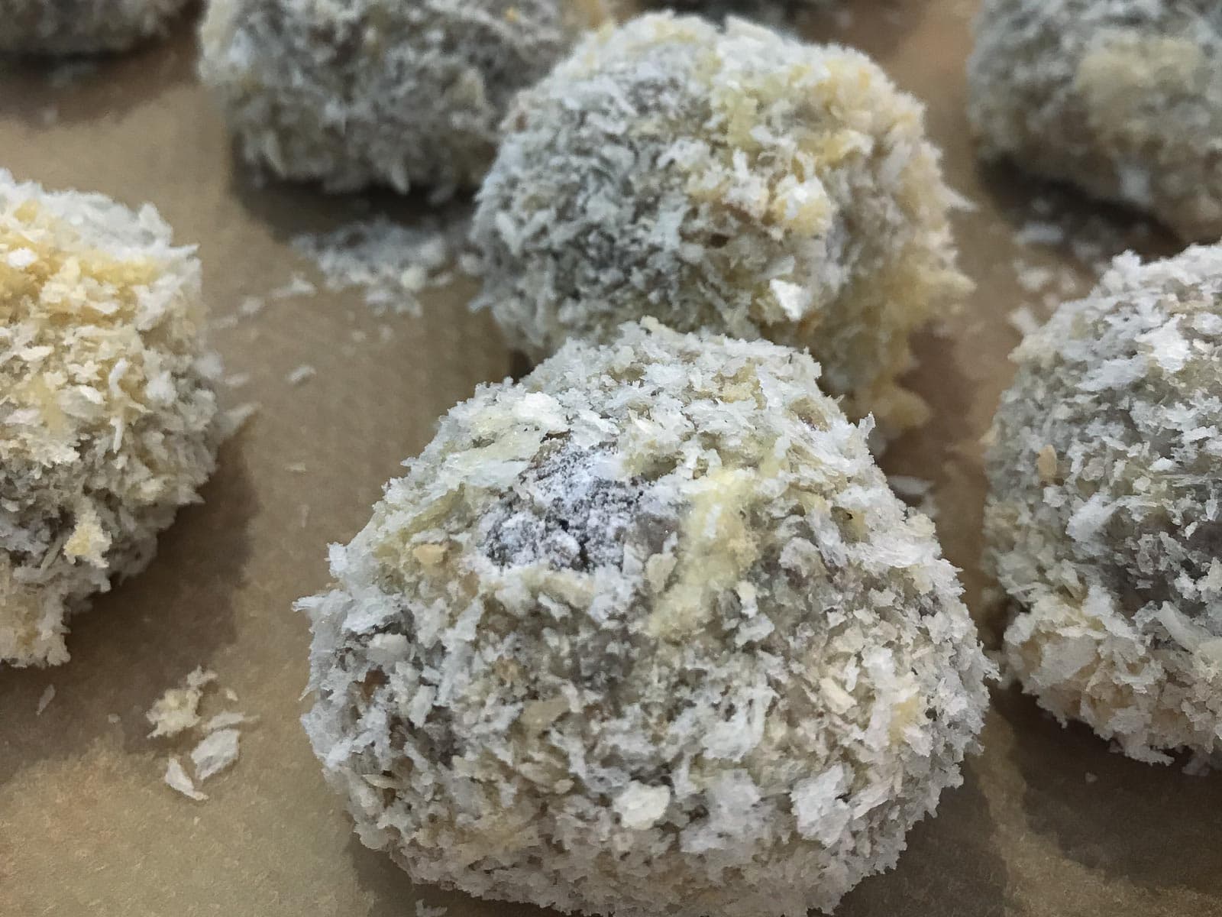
Input: The round food ball at (722,205) and the spot at (712,135): distance in cm? Number only.
Output: 0.8
Input: Quick check: how far is the spot at (932,450) from the spot at (3,269) in cm? Number only.
Output: 9.6
Input: I want to know how far the round food ball at (722,205) is from the camera. I need it in cm. Number only.
Output: 15.1
